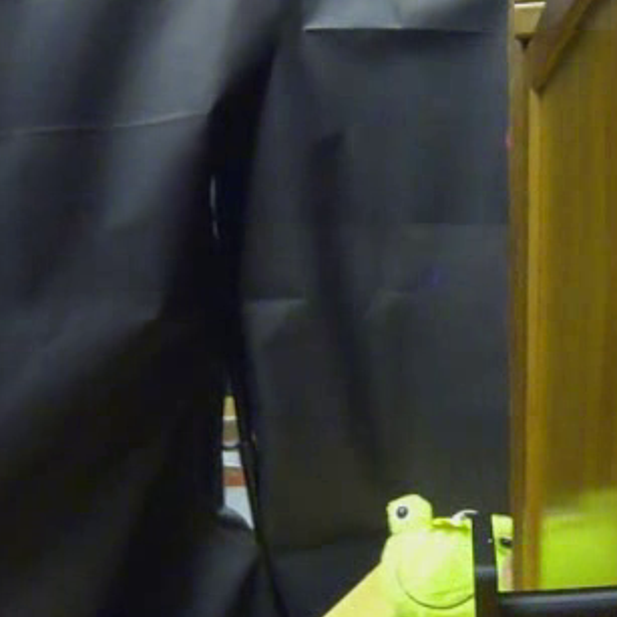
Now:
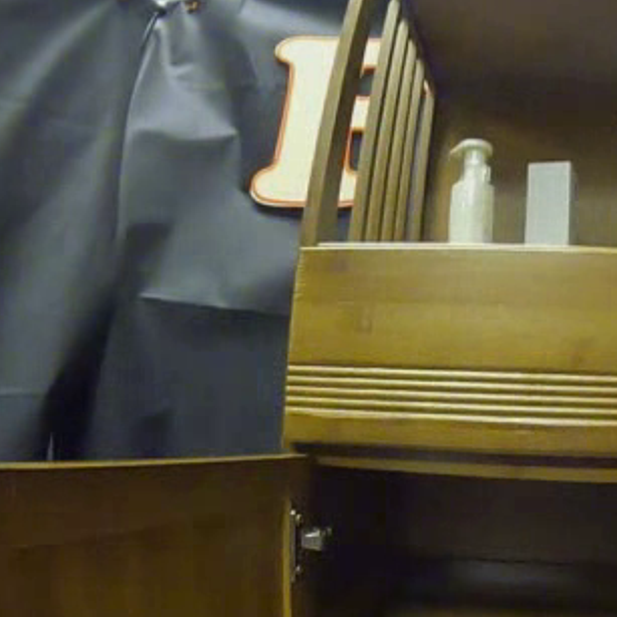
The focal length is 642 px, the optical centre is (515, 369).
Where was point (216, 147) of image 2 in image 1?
out of view
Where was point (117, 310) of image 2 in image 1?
[280, 43]
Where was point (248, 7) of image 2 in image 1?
out of view
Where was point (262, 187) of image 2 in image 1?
out of view
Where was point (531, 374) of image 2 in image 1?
out of view
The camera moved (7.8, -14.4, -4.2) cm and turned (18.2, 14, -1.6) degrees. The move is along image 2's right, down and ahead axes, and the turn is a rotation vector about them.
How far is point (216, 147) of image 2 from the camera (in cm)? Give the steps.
Same point in image 1: out of view, so can't triangulate
Depth ≈ 82.5 cm
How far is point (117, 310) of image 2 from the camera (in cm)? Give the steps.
Same point in image 1: (280, 43)
Lens distortion: too large to triangulate
Depth ≈ 69.6 cm
